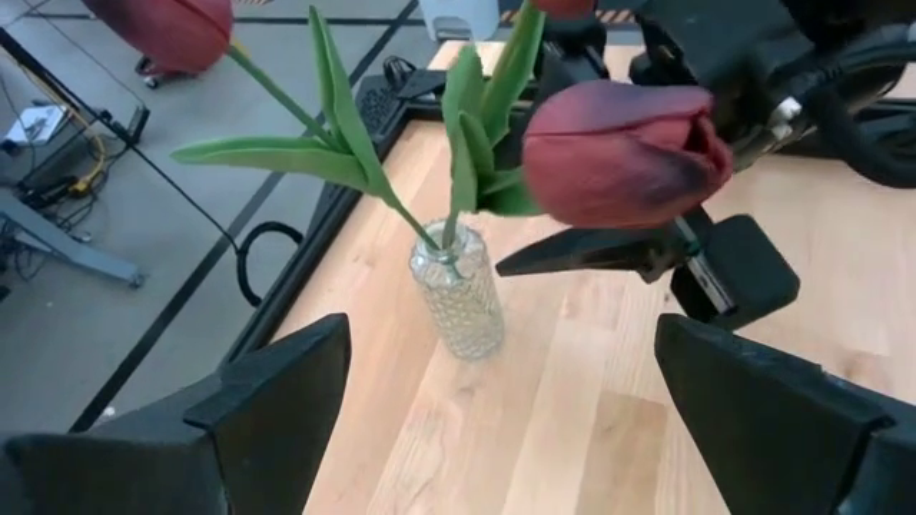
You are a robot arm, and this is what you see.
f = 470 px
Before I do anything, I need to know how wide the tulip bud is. 1.2 inches
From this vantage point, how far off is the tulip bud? 3.7 inches
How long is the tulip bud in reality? 1.7 inches
